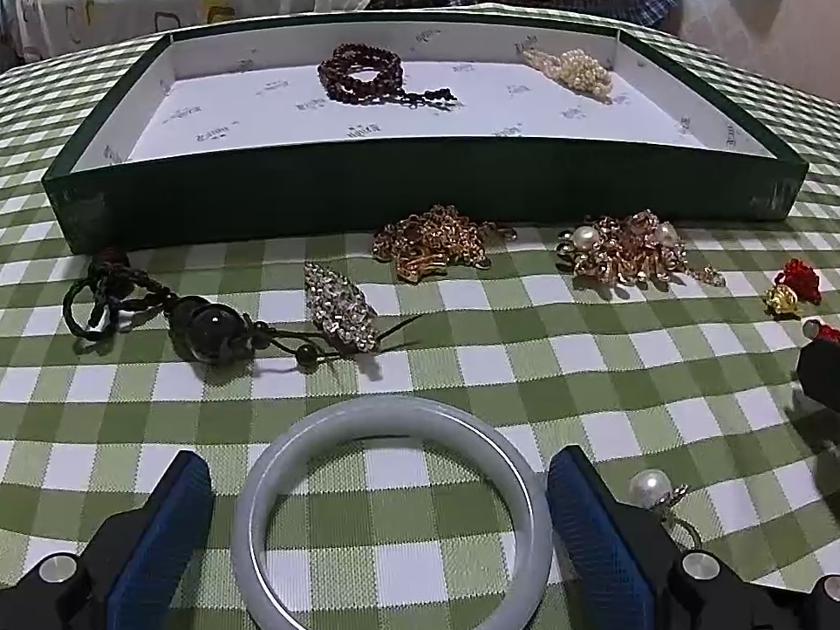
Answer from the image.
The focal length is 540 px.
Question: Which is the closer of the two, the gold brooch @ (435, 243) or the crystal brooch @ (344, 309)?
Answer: The crystal brooch.

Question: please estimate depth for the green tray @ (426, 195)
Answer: Approx. 18.6 centimeters.

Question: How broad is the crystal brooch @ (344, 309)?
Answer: Approx. 1.8 centimeters.

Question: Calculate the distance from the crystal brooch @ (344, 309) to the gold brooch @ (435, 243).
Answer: Approx. 4.4 centimeters.

